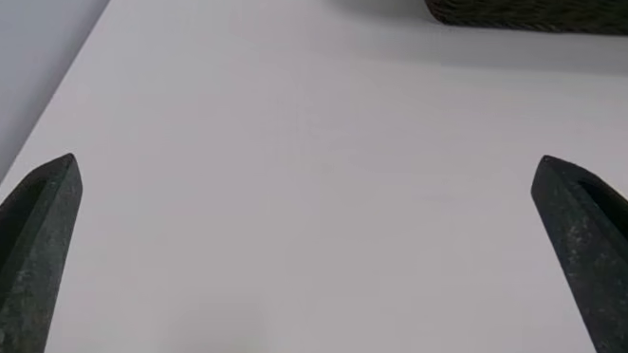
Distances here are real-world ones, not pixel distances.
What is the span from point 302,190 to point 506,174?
0.123 m

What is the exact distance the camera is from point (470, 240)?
0.350 m

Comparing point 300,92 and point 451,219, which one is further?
point 300,92

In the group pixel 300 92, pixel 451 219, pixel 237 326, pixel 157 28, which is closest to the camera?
pixel 237 326

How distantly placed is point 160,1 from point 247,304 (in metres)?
0.292

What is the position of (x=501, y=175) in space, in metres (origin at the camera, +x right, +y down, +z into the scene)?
(0.111, -0.001, 0.381)

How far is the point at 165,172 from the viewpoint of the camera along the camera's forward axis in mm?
382

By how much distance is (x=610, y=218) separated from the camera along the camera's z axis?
104mm

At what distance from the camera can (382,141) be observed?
1.308ft

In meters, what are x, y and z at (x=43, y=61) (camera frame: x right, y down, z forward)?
(-0.194, -0.083, 0.422)

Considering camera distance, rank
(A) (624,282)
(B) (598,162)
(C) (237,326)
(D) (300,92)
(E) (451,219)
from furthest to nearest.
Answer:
(D) (300,92) > (B) (598,162) > (E) (451,219) > (C) (237,326) > (A) (624,282)

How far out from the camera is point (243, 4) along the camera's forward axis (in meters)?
0.499

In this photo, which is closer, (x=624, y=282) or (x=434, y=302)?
(x=624, y=282)

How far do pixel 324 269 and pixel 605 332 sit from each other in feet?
0.787

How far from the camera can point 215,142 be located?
39.8cm

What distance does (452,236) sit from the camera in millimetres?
351

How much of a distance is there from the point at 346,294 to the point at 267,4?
0.272 meters

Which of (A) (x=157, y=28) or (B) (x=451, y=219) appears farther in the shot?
(A) (x=157, y=28)

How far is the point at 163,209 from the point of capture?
0.362 m

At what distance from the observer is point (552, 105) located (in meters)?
0.421

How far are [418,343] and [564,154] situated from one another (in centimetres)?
16.3

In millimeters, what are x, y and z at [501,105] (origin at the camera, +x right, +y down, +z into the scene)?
(123, -47, 421)

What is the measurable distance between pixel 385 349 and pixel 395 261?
5.2 cm
